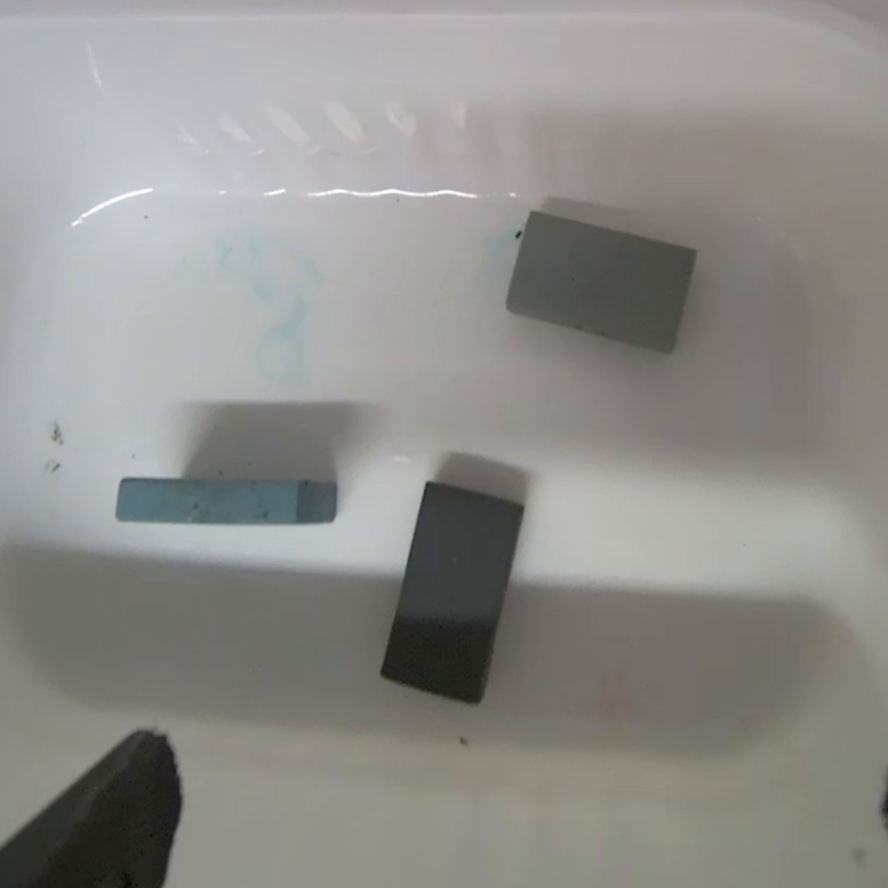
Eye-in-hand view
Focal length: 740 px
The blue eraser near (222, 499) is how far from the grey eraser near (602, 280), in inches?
Around 4.1 inches.
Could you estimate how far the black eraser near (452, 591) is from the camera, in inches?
Around 6.9 inches.
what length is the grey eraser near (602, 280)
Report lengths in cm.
Around 4.5 centimeters.
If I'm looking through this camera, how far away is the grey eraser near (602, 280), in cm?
Around 18.9 centimeters.
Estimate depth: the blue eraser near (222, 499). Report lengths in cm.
Around 17.0 centimeters.
